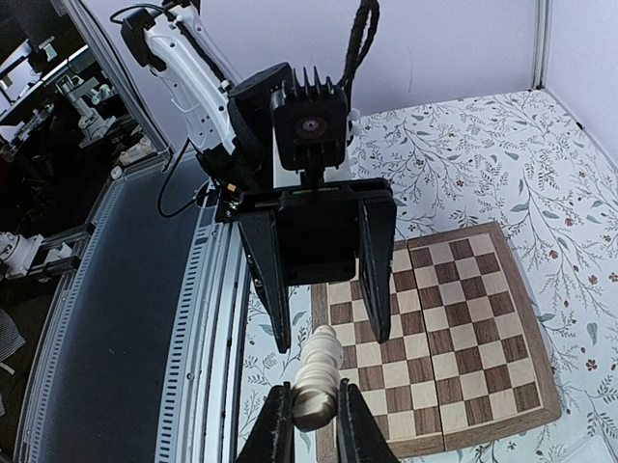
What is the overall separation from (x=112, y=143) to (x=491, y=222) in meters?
1.325

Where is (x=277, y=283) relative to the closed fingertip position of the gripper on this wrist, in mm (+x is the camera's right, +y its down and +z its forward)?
(-18, -25, 72)

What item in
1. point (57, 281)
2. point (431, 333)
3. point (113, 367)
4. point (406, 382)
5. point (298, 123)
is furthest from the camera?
point (57, 281)

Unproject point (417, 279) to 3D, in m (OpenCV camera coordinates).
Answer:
(0.141, 0.065, 0.416)

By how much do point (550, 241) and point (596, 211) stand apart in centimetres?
12.1

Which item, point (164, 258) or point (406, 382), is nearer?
point (406, 382)

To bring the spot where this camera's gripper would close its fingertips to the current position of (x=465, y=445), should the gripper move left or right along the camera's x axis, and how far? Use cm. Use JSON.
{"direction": "right", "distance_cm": 16.5}

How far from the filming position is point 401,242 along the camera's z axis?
0.458 m

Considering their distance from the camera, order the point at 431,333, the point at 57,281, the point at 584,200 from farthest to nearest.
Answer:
the point at 57,281, the point at 584,200, the point at 431,333

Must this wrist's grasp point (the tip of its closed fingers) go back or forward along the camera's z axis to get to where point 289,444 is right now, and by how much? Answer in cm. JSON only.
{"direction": "back", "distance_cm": 3.1}

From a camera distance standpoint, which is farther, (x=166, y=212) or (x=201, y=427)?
(x=166, y=212)

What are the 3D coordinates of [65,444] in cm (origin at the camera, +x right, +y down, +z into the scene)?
(-45.8, 40.1, 40.3)

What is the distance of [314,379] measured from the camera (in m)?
0.092

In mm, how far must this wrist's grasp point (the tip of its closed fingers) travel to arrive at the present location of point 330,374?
9

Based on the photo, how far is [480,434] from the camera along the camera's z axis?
0.902 ft

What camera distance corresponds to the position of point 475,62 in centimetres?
65.5

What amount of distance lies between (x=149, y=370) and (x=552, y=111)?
0.952 meters

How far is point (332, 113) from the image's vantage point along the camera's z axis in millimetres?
148

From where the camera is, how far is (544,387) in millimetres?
279

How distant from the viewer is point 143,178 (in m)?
0.845

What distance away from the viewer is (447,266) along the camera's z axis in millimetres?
412

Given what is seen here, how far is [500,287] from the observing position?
0.370 meters

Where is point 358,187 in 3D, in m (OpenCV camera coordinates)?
(0.031, -0.027, 0.209)

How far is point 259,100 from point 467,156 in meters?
0.462

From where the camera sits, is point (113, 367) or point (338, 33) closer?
point (113, 367)

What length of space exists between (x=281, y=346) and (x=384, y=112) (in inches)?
26.27

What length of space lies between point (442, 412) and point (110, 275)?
2.255 ft
